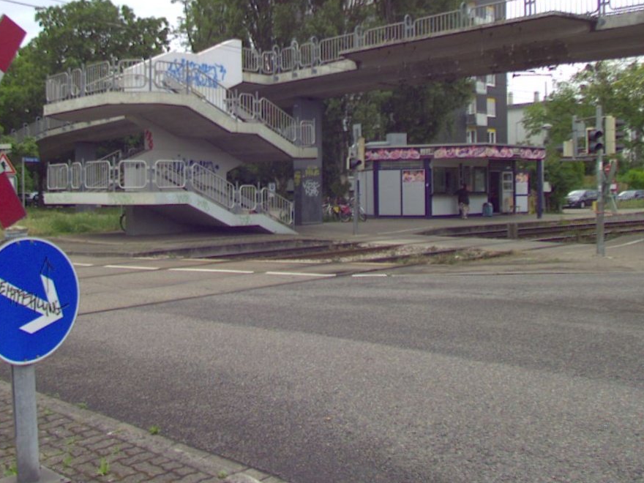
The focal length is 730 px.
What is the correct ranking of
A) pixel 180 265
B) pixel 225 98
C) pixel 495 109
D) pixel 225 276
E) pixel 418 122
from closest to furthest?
pixel 225 276, pixel 180 265, pixel 225 98, pixel 418 122, pixel 495 109

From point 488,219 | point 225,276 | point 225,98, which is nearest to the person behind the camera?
point 225,276

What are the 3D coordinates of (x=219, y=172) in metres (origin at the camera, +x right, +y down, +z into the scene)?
(-3.68, -2.39, 25.75)

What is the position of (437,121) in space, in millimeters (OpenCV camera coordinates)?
(8671, -8953, 57165)

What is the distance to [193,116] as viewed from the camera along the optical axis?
22.6 meters

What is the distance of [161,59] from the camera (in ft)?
77.8

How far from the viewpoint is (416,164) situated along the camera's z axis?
3289 centimetres

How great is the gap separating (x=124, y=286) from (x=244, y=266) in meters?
3.23

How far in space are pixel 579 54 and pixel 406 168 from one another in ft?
36.2

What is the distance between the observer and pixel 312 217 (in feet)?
97.3

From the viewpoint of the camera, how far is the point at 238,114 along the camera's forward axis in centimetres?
2631

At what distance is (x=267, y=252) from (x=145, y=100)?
329 inches

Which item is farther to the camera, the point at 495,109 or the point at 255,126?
the point at 495,109

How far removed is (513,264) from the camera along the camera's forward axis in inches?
547

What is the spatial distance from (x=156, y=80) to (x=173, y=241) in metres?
7.57

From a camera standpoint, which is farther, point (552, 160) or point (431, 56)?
point (552, 160)

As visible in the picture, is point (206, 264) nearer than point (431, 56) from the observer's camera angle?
Yes

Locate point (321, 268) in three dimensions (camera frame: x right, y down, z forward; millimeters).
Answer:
(-42, 458, 12913)

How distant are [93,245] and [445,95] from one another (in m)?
43.2

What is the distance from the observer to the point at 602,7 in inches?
938

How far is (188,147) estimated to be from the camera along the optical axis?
2472 centimetres

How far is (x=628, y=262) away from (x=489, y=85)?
61.7 m

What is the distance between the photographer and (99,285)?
10.6 meters
